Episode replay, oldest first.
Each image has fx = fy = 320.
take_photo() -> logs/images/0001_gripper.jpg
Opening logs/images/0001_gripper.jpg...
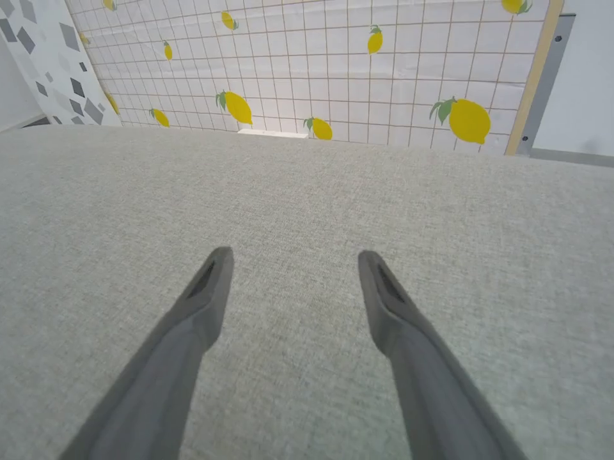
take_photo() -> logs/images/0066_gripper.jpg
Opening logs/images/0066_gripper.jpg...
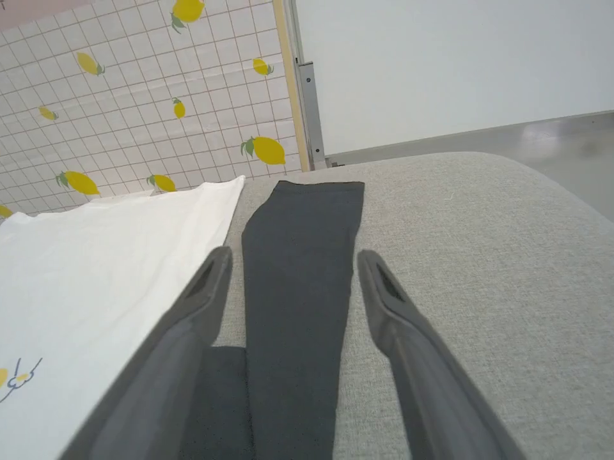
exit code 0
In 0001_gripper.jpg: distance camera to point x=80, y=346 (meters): 0.125
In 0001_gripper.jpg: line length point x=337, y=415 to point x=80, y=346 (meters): 0.108
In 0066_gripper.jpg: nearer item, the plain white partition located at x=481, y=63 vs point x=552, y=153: plain white partition located at x=481, y=63
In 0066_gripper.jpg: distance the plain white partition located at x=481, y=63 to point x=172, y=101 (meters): 0.793
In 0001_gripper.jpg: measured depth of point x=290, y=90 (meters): 0.736
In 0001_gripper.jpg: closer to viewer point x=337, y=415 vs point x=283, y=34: point x=337, y=415
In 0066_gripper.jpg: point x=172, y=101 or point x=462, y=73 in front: point x=172, y=101
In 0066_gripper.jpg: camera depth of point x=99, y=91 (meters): 0.698
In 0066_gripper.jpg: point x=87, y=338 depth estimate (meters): 0.215
